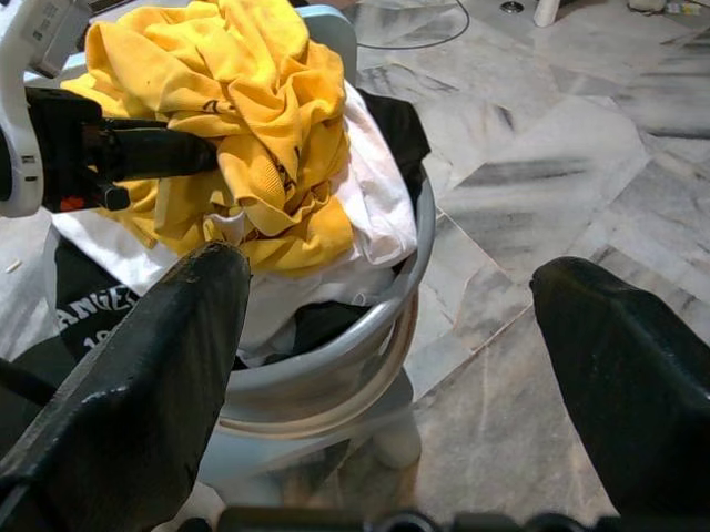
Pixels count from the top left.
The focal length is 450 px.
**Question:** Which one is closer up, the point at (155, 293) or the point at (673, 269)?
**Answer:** point at (155, 293)

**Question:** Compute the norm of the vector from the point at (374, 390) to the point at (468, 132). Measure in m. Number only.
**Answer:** 0.981

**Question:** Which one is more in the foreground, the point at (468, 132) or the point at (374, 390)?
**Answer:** point at (374, 390)

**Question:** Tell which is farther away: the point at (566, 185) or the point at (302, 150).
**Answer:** point at (566, 185)

